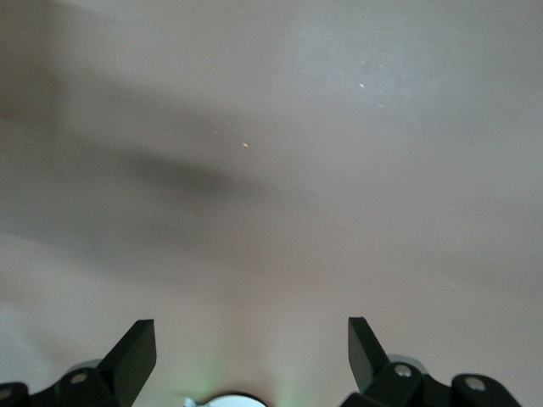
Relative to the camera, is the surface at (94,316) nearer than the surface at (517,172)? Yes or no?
No
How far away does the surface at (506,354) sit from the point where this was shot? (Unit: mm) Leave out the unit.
560
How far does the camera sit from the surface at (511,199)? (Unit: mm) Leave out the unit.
465
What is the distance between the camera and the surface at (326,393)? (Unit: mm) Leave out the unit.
610
